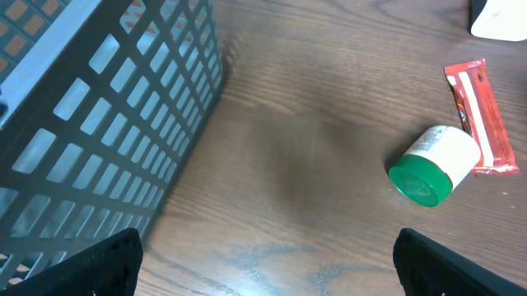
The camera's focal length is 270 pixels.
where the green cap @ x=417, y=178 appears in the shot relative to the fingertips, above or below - Above
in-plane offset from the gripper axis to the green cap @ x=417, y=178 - Right: 17.3 cm and down: 9.1 cm
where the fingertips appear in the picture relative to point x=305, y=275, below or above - Above
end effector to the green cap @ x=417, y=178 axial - 18.6 cm
